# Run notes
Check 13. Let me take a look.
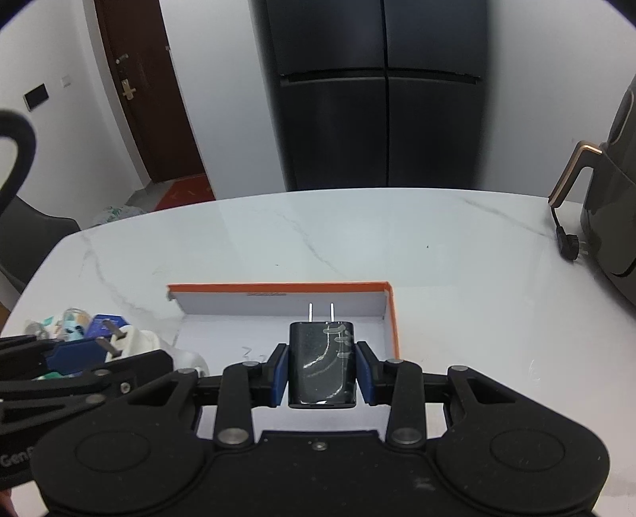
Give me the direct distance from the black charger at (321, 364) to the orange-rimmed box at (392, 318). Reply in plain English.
distance from the black charger at (321, 364) to the orange-rimmed box at (392, 318) is roughly 119 millimetres
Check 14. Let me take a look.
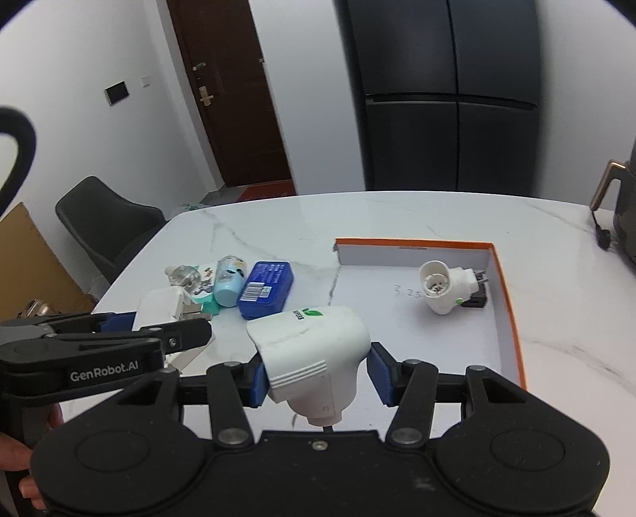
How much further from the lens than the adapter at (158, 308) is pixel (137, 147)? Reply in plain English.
Taking the adapter at (158, 308) as the reference, pixel (137, 147) is farther away by 1452 millimetres.
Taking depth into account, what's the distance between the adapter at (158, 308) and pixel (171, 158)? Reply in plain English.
The adapter at (158, 308) and pixel (171, 158) are 2293 millimetres apart.
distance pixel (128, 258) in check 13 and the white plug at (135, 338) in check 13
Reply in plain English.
The straight-line distance between pixel (128, 258) in check 13 and the white plug at (135, 338) in check 13 is 358 millimetres.
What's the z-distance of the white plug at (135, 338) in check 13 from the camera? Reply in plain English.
The distance from the camera to the white plug at (135, 338) in check 13 is 137 millimetres.
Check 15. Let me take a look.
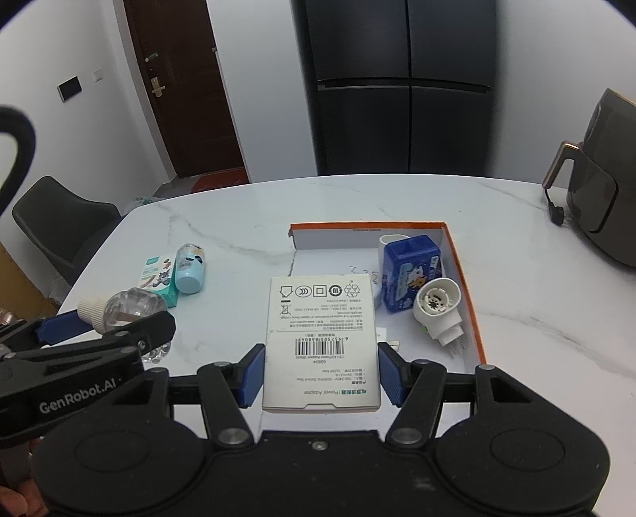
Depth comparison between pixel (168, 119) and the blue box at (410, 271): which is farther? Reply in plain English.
Depth comparison of pixel (168, 119) and the blue box at (410, 271): the farther is pixel (168, 119).
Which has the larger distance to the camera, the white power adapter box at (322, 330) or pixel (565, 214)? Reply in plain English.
As for the white power adapter box at (322, 330) and pixel (565, 214), the farther away is pixel (565, 214).
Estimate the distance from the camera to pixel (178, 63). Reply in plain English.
From the viewpoint of this photo, pixel (178, 63) is 1610 millimetres away.
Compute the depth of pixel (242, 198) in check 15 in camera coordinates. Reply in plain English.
From where the picture was taken, pixel (242, 198) in check 15 is about 603 millimetres away.
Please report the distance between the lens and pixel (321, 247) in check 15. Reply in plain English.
Pixel (321, 247) in check 15 appears at a camera distance of 452 millimetres.
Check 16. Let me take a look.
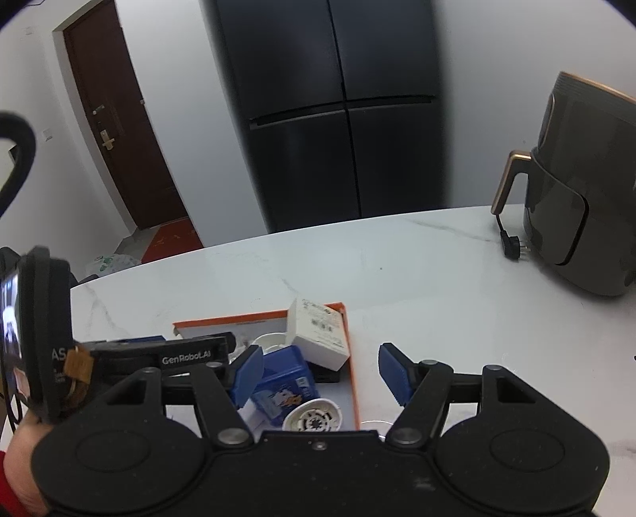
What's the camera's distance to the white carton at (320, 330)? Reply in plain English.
In camera coordinates, the white carton at (320, 330) has a depth of 291 millimetres.
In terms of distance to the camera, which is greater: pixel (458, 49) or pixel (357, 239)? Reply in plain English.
As for pixel (458, 49) and pixel (357, 239), the farther away is pixel (458, 49).
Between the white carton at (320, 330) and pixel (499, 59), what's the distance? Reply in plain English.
From the white carton at (320, 330) to pixel (499, 59) it is 943 millimetres.
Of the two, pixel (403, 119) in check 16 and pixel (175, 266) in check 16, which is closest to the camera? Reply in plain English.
Of pixel (403, 119) in check 16 and pixel (175, 266) in check 16, nearest the camera position is pixel (175, 266) in check 16.
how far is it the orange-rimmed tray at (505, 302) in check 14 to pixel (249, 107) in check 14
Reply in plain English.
The real-world distance between the orange-rimmed tray at (505, 302) in check 14 and pixel (249, 107) in check 14 is approximately 2316 millimetres.
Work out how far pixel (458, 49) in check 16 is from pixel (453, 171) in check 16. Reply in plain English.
A straight line from pixel (458, 49) in check 16 to pixel (453, 171) in check 16 would be 573 millimetres long.
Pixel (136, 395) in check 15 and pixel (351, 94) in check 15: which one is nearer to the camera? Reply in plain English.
Pixel (136, 395) in check 15 and pixel (351, 94) in check 15 differ in depth, and the closer of them is pixel (136, 395) in check 15.
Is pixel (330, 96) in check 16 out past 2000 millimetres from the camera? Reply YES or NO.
NO
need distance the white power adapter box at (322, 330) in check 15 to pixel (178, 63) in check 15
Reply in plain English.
In the real scene, the white power adapter box at (322, 330) in check 15 and pixel (178, 63) in check 15 are separated by 2465 millimetres, point to point.
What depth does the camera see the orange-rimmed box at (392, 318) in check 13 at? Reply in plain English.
Along the camera's viewing axis, the orange-rimmed box at (392, 318) in check 13 is 233 millimetres out.
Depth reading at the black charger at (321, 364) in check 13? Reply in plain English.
Relative to the camera, the black charger at (321, 364) in check 13 sits at a depth of 129 millimetres.
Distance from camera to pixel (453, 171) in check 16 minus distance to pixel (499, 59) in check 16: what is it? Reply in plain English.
Pixel (453, 171) in check 16 is more remote from the camera than pixel (499, 59) in check 16 by 620 millimetres.
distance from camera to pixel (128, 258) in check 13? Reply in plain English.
From where the picture was taken, pixel (128, 258) in check 13 is about 415 millimetres away.
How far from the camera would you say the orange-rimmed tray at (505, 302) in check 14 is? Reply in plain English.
From the look of it, the orange-rimmed tray at (505, 302) in check 14 is 296 millimetres from the camera.
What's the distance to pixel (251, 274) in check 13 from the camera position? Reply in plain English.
Along the camera's viewing axis, pixel (251, 274) in check 13 is 354 millimetres out.
